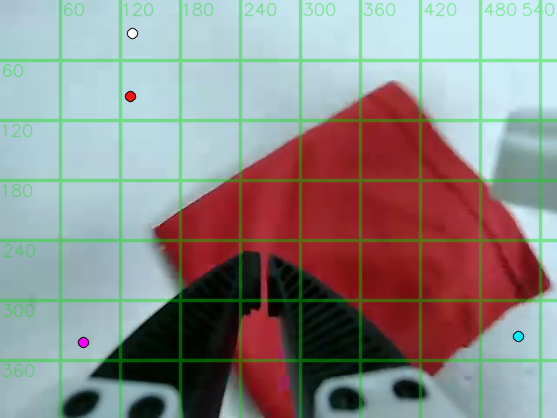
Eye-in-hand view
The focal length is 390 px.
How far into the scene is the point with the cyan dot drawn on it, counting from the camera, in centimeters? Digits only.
23.3

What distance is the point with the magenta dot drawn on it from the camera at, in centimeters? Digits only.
23.2

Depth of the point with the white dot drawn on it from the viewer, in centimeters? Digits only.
26.4

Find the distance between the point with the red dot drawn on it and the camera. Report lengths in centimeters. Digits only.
25.7

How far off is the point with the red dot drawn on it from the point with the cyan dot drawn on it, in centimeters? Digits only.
28.2

